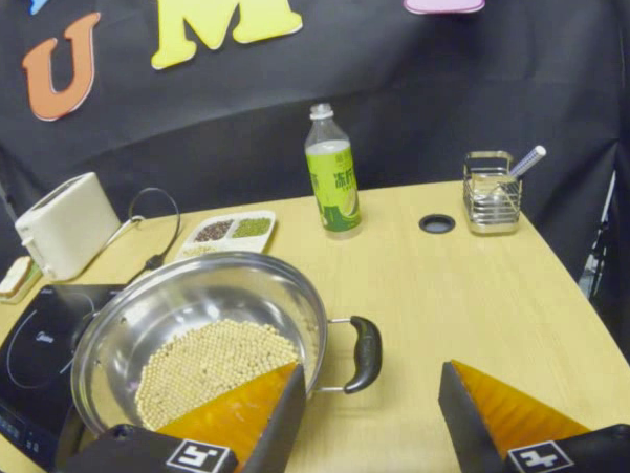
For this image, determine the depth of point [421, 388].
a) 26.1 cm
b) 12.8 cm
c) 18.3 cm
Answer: a
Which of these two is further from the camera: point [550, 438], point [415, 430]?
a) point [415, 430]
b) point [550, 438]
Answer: a
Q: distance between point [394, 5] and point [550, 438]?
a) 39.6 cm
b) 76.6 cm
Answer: b
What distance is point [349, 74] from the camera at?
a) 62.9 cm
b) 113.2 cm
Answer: a
